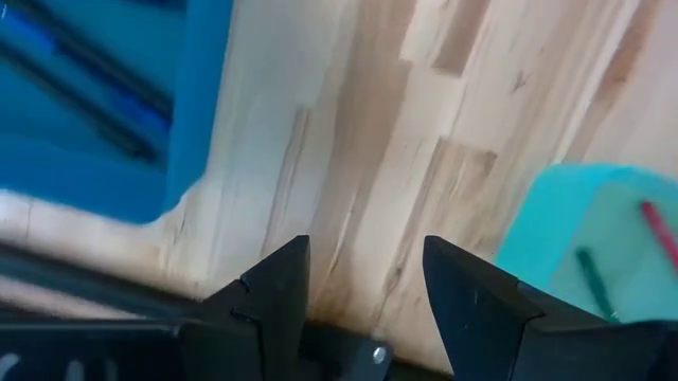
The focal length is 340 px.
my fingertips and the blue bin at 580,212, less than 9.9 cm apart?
no
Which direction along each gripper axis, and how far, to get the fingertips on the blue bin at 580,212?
right 15.6 cm, down 3.8 cm, forward 12.3 cm
